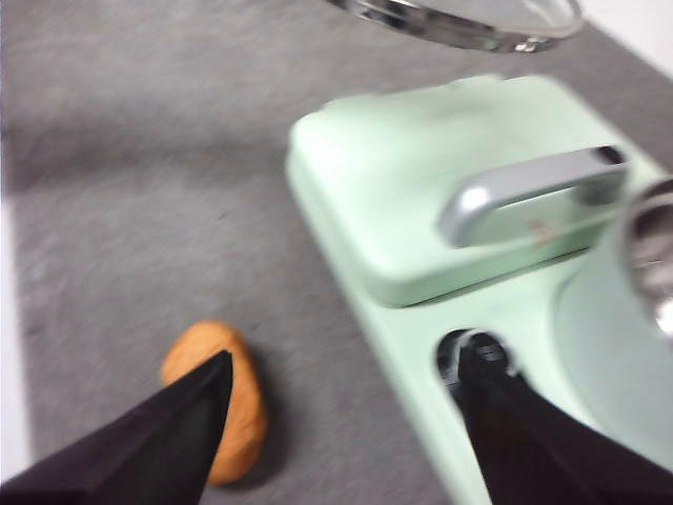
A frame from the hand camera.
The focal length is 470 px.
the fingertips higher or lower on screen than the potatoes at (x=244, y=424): Higher
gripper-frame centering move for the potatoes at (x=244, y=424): Left by 5.7 cm, down by 11.5 cm
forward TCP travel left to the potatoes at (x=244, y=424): 10.9 cm
